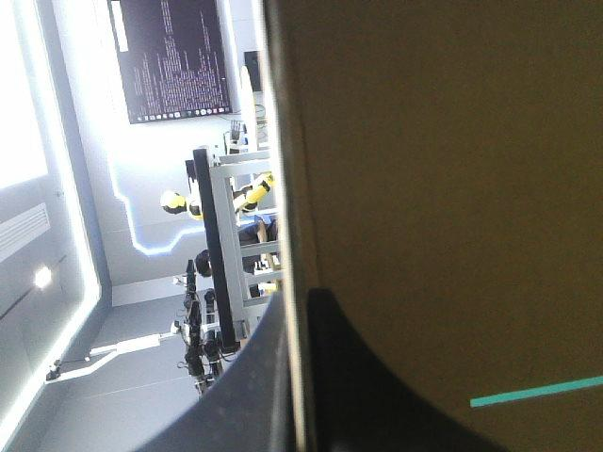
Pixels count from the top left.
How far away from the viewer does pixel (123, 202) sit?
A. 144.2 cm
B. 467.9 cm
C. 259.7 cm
B. 467.9 cm

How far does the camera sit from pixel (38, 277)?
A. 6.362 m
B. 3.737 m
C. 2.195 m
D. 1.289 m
B. 3.737 m

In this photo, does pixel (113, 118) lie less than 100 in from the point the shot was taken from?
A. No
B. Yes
A. No

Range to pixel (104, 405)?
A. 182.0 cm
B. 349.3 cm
B. 349.3 cm

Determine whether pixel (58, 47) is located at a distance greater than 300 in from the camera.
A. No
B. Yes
A. No

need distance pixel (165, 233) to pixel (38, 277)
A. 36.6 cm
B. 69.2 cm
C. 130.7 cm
C. 130.7 cm

